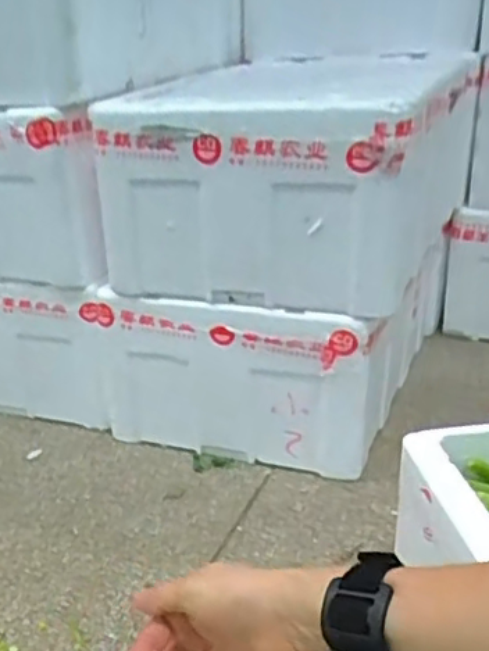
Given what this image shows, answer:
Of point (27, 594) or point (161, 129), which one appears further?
point (161, 129)

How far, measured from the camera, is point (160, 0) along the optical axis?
4.406ft

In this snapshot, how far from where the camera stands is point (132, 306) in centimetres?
118.8

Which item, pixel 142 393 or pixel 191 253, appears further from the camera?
pixel 142 393

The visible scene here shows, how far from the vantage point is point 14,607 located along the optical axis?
0.90 meters

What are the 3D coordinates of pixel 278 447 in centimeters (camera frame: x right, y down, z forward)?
(5.2, 18.9, 118.3)

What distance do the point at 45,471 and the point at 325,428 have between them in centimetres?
45.4

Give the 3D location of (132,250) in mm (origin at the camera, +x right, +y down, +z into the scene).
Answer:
(-167, -108, 1158)

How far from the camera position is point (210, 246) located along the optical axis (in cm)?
109.3

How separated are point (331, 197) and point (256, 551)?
0.47m

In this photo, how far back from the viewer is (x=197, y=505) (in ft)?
3.63

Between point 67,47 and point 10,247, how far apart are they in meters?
0.31

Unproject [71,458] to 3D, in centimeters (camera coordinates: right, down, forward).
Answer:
(-28.6, 22.0, 124.0)

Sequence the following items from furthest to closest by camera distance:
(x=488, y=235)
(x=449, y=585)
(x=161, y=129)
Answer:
(x=488, y=235)
(x=161, y=129)
(x=449, y=585)

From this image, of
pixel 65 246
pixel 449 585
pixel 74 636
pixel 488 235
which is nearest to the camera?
pixel 449 585

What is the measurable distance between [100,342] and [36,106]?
0.36 m

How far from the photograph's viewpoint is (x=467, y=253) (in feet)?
5.13

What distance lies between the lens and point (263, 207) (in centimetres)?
105.9

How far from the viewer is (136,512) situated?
43.20 inches

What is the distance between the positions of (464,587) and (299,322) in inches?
28.25

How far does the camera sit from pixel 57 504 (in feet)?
3.66

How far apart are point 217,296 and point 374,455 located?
1.161 feet

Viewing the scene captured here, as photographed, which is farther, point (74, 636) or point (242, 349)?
point (242, 349)
